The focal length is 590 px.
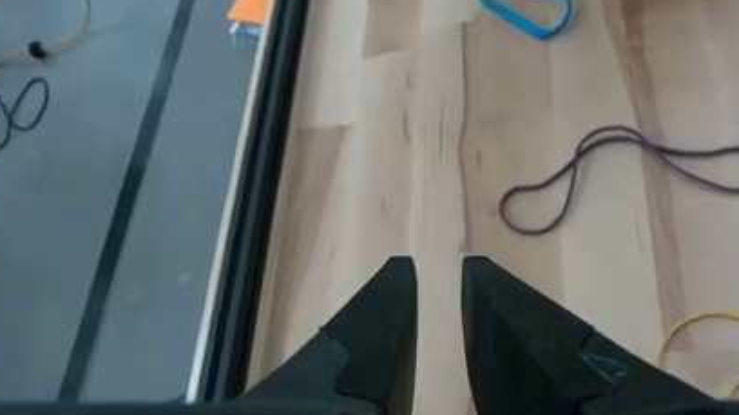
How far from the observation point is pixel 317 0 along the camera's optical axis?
1.515ft

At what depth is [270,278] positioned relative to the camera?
376mm

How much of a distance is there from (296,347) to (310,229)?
7.4cm

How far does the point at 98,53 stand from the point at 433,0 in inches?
78.23

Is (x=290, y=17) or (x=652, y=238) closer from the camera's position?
(x=652, y=238)

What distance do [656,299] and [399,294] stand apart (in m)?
0.24

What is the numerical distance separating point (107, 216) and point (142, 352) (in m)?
0.45

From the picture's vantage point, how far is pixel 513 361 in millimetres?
76

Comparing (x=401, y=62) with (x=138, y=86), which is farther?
(x=138, y=86)

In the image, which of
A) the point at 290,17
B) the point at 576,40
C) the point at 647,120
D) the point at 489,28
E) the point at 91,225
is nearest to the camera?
the point at 647,120

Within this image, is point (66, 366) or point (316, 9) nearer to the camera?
point (316, 9)

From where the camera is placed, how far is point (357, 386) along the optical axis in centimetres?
6.2

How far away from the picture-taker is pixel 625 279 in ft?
0.95

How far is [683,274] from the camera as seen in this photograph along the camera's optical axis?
11.01 inches

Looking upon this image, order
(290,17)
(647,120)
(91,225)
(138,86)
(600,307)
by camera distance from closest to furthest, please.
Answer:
(600,307) → (647,120) → (290,17) → (91,225) → (138,86)

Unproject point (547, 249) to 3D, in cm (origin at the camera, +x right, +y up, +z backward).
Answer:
(9.5, -2.2, -31.2)

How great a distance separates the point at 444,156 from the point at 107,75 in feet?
6.35

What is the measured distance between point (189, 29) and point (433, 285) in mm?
1828

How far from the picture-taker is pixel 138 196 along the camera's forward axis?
5.607 feet

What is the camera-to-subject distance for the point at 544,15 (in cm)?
36.9

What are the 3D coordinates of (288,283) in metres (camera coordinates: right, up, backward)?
(-0.050, -0.047, -0.369)

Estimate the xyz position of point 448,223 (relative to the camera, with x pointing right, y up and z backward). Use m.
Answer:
(0.046, -0.009, -0.341)

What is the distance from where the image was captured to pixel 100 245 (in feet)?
5.56
